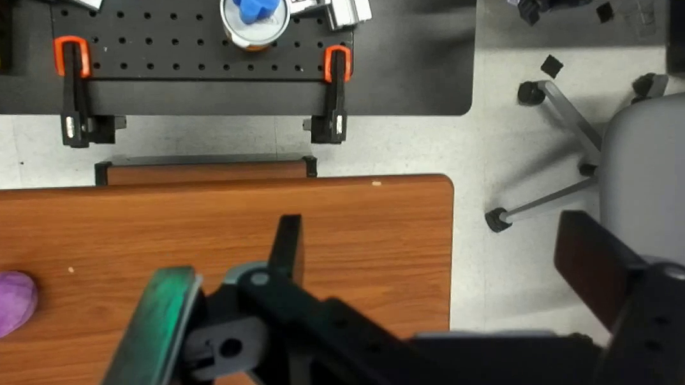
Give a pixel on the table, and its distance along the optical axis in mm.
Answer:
(374, 237), 528 mm

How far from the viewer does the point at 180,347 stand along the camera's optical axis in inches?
3.70

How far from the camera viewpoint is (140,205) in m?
0.468

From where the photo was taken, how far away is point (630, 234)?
0.893 metres

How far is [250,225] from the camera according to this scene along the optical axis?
0.495 m

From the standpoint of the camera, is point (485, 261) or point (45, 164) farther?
point (485, 261)

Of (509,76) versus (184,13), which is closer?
(184,13)

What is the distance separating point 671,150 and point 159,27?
35.57 inches

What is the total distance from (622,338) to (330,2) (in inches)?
18.10

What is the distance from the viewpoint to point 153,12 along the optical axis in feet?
1.561

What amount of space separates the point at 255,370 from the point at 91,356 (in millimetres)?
449

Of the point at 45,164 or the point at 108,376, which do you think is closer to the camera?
the point at 108,376

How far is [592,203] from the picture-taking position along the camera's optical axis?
1281 millimetres

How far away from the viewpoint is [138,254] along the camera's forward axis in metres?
0.475

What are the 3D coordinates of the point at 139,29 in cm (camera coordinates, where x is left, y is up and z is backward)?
(20.6, 16.7, -47.5)

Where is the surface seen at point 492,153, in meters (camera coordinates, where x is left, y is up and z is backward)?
(-0.430, 0.113, -1.332)

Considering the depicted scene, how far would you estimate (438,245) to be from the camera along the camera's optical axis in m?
0.547

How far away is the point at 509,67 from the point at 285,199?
3.355 feet
